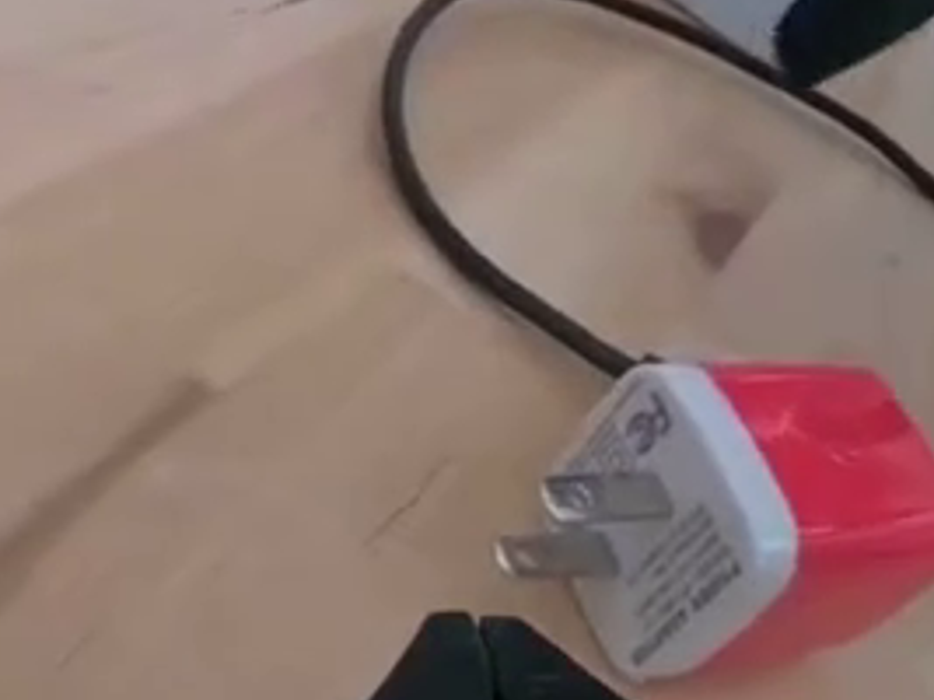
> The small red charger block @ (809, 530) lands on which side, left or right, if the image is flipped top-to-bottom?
Right.
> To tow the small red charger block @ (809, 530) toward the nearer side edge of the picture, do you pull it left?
No.
